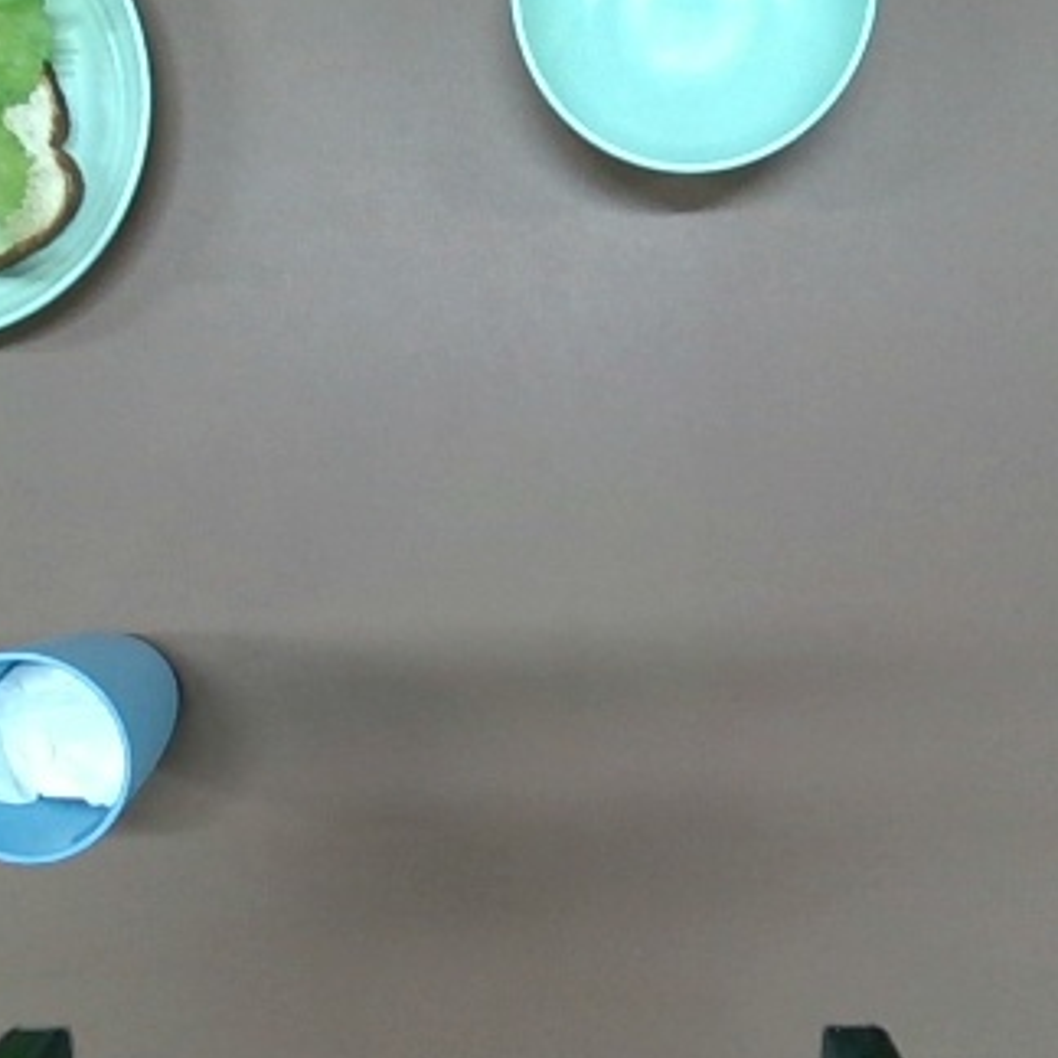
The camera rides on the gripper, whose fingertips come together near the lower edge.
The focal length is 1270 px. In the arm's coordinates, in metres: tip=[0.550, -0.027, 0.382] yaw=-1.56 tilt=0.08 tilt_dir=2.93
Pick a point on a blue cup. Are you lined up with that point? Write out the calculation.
Blue cup: pixel (125, 674)
Where the gripper would land: (525, 567)
Offset right in the image ≈ -0.156 m
Offset up in the image ≈ -0.029 m
Image right, in the arm's axes = (cos(yaw), sin(yaw)) = (cos(-1.56), sin(-1.56)) = (0.011, -1.000)
Image up, in the arm's axes = (-sin(yaw), cos(yaw)) = (1.000, 0.011)
Move = offset right * image right + offset up * image up = -0.156 * (0.011, -1.000) + (-0.029) * (1.000, 0.011) = (-0.031, 0.156) m
Target = tip + move = (0.550, -0.027) + (-0.031, 0.156) = (0.519, 0.129) m
Distance to move = sqrt((-0.031)^2 + 0.156^2) = 0.159 m
Lined up (within 0.02 m)? 0.159 >= 0.02, so no
